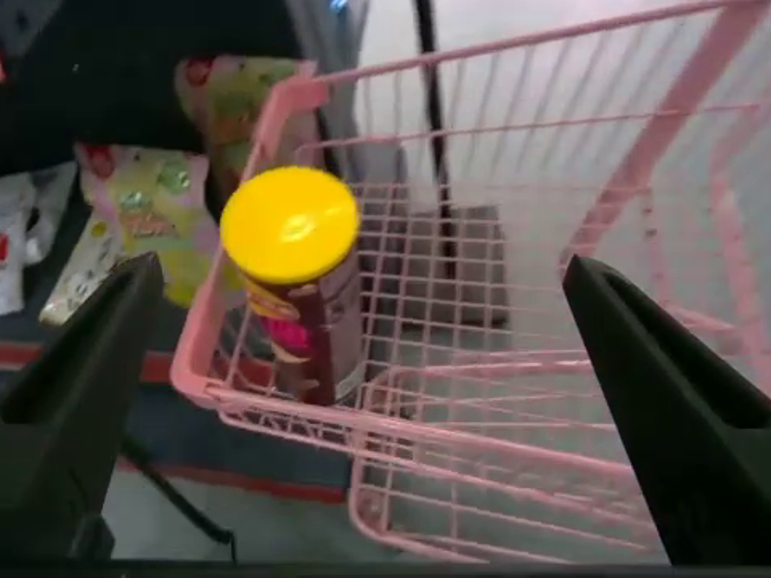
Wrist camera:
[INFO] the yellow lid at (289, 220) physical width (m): 0.07
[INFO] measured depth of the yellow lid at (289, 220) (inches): 11
